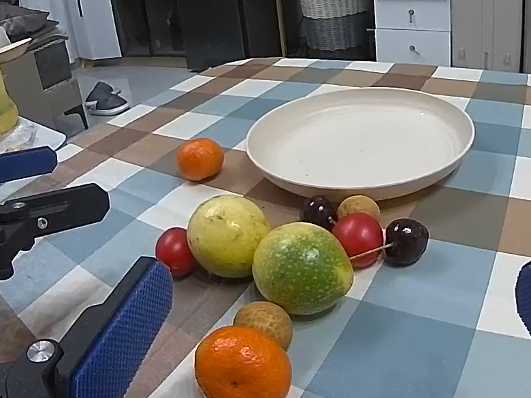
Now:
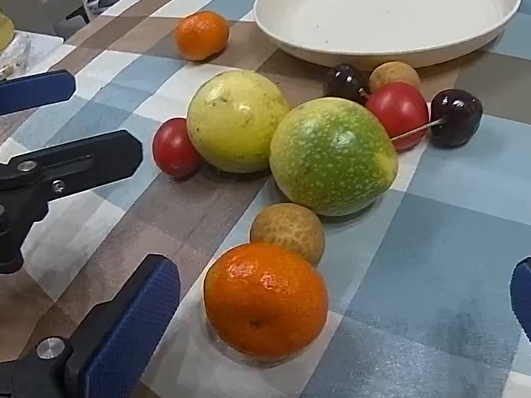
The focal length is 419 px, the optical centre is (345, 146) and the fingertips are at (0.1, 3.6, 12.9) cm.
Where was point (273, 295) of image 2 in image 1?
[250, 361]
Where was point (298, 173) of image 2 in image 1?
[274, 278]
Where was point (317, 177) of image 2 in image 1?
[289, 282]
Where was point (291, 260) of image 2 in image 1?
[266, 339]
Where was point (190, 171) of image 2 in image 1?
[187, 272]
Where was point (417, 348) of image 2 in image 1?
out of view
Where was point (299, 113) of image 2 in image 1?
[278, 233]
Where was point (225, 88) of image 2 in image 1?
[221, 208]
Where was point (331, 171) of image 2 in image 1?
[299, 277]
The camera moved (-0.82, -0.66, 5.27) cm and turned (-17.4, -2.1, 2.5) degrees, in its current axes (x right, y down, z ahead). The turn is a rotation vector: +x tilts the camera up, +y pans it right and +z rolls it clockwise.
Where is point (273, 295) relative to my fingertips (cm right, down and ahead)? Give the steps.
In image 1: (250, 361)
Lens distortion: too large to triangulate
Depth ≈ 13.1 cm
Right of the camera ≈ -2.4 cm
Down from the camera ≈ 4.9 cm
From the fingertips = (right, down, depth) - fingertips = (-2.4, 4.9, 13.1) - (0.1, 3.6, 12.9) = (-2.5, 1.3, 0.2) cm
Between the fingers? maybe
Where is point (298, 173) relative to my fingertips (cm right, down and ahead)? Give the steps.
In image 1: (274, 278)
Lens distortion: too large to triangulate
Depth ≈ 17.2 cm
Right of the camera = (x - centre x) × depth / focal length = (298 - 345) × 17.2 / 419 = -1.9 cm
Down from the camera = (y - centre y) × depth / focal length = (173 - 146) × 17.2 / 419 = 1.1 cm
From the fingertips = (right, down, depth) - fingertips = (-1.9, 1.1, 17.2) - (0.1, 3.6, 12.9) = (-2.0, -2.5, 4.3) cm
Between the fingers? no
